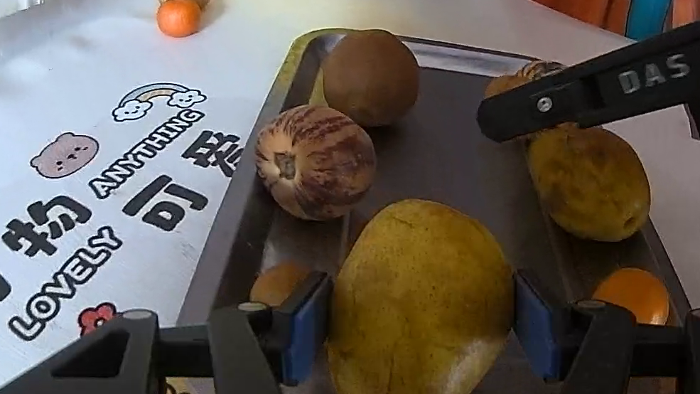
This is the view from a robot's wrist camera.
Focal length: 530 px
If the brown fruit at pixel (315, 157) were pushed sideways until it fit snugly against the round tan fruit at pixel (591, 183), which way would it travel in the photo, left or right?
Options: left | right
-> right
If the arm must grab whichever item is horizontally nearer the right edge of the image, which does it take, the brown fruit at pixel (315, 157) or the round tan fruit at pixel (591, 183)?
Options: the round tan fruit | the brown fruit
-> the round tan fruit
